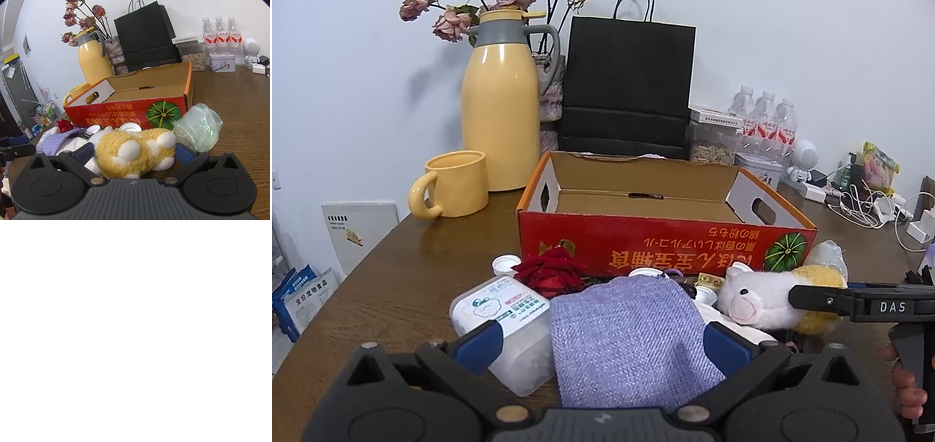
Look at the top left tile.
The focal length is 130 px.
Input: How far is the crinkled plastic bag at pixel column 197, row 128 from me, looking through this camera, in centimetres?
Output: Roughly 13.7 centimetres.
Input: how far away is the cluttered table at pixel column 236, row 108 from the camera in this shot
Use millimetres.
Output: It's about 198 millimetres away.
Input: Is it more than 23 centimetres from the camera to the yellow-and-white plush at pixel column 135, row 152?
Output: no
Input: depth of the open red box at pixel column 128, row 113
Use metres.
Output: Depth: 0.223 metres.
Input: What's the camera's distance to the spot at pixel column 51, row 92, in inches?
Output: 59.3 inches from the camera.
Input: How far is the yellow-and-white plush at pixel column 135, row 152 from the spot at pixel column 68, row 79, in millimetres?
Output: It comes to 1291 millimetres.
